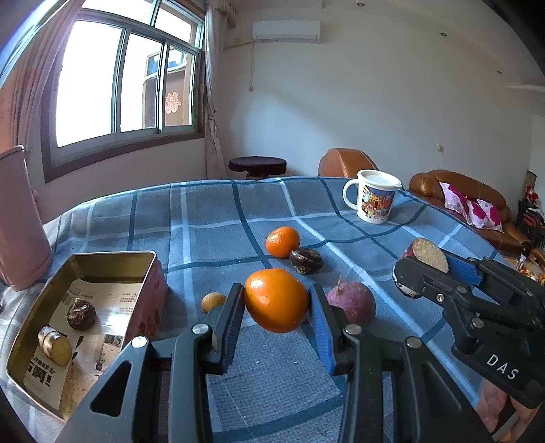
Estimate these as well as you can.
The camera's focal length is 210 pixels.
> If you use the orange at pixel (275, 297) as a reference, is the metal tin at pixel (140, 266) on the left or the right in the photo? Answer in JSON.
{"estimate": "left"}
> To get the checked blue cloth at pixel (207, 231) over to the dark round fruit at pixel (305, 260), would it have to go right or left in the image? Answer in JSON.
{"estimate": "right"}
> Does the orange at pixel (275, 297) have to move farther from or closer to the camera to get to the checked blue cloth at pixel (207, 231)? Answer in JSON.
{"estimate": "farther"}
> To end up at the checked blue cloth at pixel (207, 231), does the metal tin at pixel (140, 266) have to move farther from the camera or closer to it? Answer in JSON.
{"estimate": "farther"}
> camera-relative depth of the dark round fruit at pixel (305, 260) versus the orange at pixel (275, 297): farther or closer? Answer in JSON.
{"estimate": "farther"}
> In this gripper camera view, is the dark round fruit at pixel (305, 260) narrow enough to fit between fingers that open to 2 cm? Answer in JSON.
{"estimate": false}
